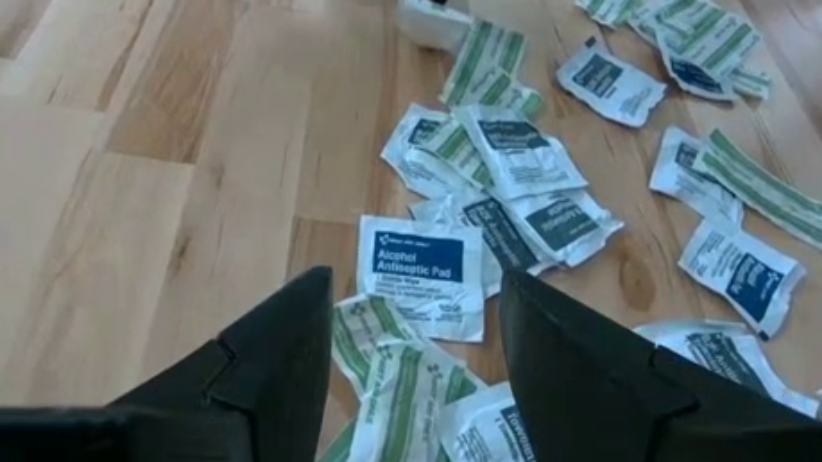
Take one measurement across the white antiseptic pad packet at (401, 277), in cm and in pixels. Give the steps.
True size ≈ 5.1 cm
Edges: (357, 275), (480, 282)
Apparent size = √((480 − 357)² + (282 − 275)²) = 123 px
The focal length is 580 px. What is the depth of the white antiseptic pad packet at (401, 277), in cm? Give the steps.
Depth = focal length × true size ÷ apparent size = 580 × 5.1 ÷ 123 = 24.0 cm
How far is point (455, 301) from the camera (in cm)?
23.0
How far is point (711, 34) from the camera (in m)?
0.390
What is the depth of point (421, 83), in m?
0.307
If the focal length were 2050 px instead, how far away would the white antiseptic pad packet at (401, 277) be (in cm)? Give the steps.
Depth = focal length × true size ÷ apparent size = 2050 × 5.1 ÷ 123 = 85.0 cm
